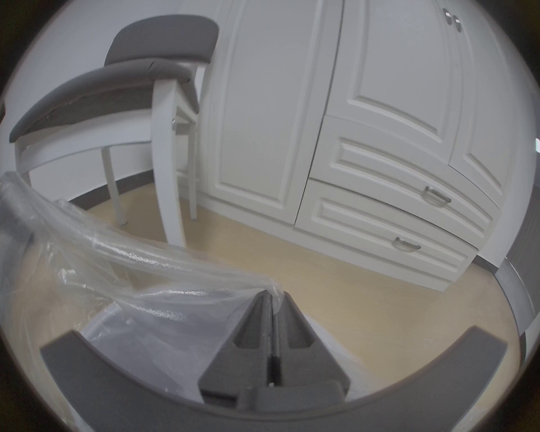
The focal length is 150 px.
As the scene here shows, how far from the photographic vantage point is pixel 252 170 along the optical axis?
1.598 ft

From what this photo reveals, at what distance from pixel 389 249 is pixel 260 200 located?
494 millimetres

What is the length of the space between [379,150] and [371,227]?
9.14 inches

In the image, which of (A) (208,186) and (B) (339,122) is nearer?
(B) (339,122)

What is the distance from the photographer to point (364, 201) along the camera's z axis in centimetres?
38.5

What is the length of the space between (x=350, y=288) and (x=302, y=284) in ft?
0.538

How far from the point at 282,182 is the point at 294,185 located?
4.2cm

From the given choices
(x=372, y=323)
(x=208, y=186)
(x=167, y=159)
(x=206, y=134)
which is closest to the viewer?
(x=167, y=159)

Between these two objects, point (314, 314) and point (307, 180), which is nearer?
point (314, 314)

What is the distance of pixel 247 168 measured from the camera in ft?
1.612

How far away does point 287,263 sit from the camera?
471mm

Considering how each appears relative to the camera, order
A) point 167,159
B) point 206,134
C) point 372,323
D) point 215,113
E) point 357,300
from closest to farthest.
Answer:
1. point 167,159
2. point 372,323
3. point 357,300
4. point 215,113
5. point 206,134

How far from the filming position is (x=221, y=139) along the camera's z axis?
1.571 feet

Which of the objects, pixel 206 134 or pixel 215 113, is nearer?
pixel 215 113

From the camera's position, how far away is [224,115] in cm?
43.4

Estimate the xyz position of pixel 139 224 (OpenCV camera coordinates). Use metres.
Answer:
(-0.542, 0.036, 0.480)

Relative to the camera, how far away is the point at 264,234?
588 millimetres

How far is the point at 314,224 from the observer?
486 mm

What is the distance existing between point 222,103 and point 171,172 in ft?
1.394

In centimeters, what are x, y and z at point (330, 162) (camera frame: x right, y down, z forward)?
(17.0, -15.1, 37.9)

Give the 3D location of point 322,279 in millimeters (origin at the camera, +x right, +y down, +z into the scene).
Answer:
(167, 201, 431)

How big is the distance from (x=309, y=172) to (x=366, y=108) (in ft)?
0.789

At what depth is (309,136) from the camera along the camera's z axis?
37.2 cm
